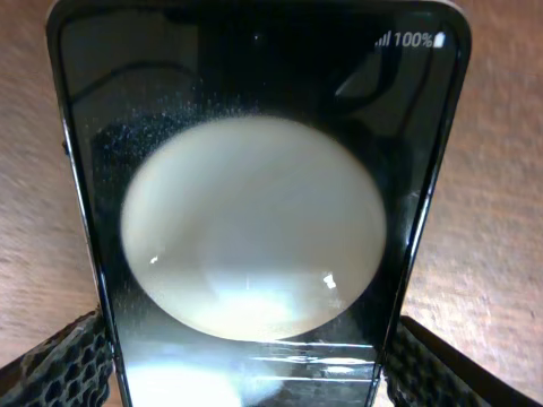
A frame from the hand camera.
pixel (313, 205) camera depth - 7.2 centimeters
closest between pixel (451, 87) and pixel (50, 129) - Pixel (451, 87)
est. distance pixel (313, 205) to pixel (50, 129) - 6.9 centimeters
